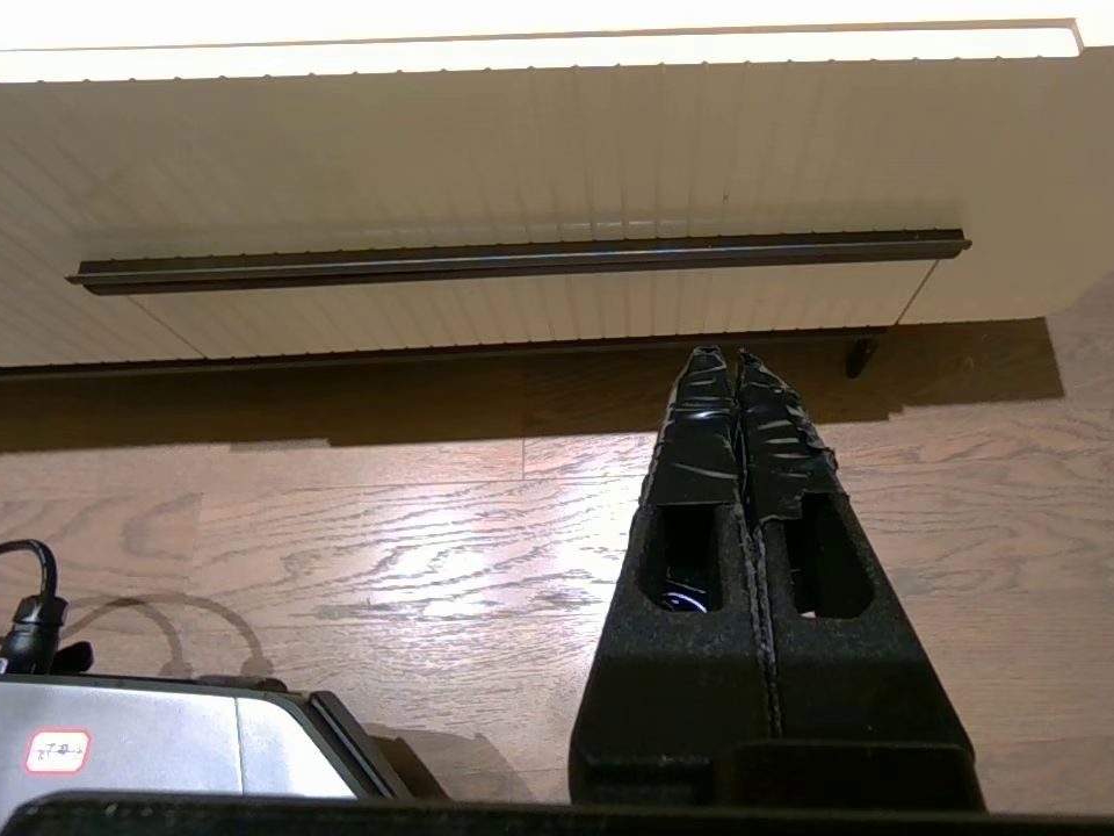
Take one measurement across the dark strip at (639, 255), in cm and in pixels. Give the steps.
Physical size ≈ 58.7 cm
Edge pixels: (69, 279), (969, 242)
Size in the image = sqrt((969 - 69)^2 + (279 - 242)^2) = 901 px
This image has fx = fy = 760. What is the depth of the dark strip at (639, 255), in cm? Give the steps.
Distance = focal length * physical size / size in the image = 760 * 58.7 / 901 = 49.5 cm
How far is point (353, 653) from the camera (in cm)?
66.9
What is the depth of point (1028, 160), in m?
0.438
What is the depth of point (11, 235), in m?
0.452
